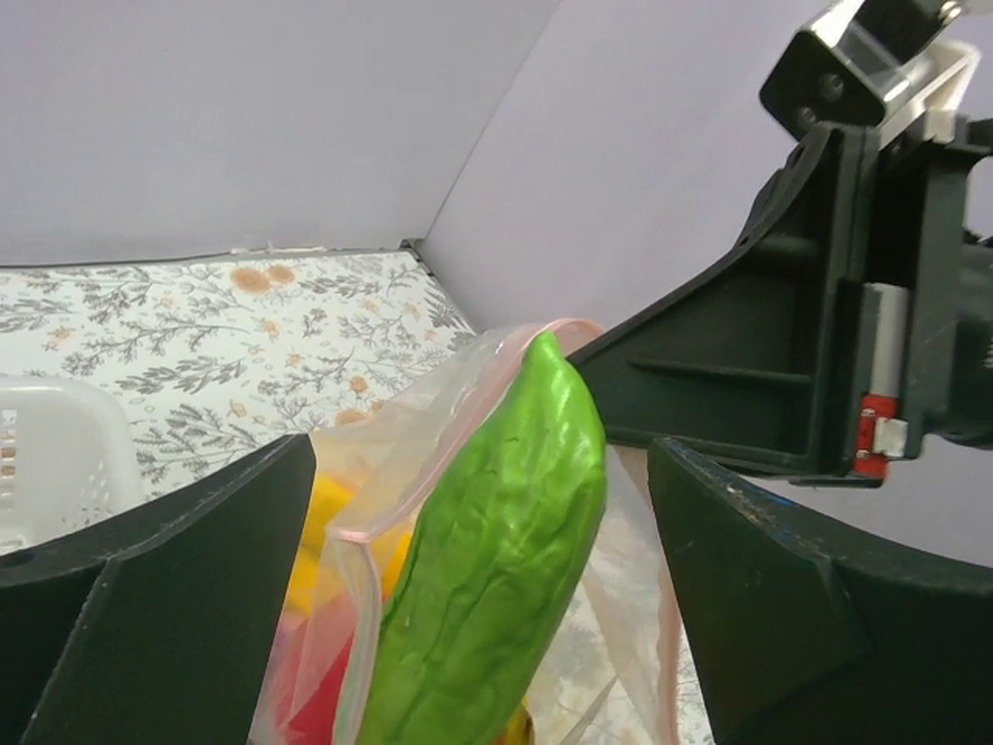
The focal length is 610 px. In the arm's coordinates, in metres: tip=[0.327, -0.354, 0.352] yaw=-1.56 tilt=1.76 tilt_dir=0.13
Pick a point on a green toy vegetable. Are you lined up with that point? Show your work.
Green toy vegetable: at (508, 523)
Spot straight below the gripper: (478, 451)
Gap right in the picture ~ 0.006 m
Gap up in the picture ~ -0.021 m
Picture right, in the arm's axes = (cos(yaw), sin(yaw)) = (cos(-1.56), sin(-1.56)) = (0.011, -1.000)
Picture up, in the arm's axes = (-sin(yaw), cos(yaw)) = (1.000, 0.011)
Move = gap right * picture right + gap up * picture up = 0.006 * (0.011, -1.000) + (-0.021) * (1.000, 0.011) = (-0.021, -0.006) m
New position = tip + move = (0.327, -0.354) + (-0.021, -0.006) = (0.306, -0.360) m
Distance to move = sqrt((-0.021)**2 + (-0.006)**2) = 0.022 m
Lined up (within 0.02 m)? 0.022 >= 0.02, so no
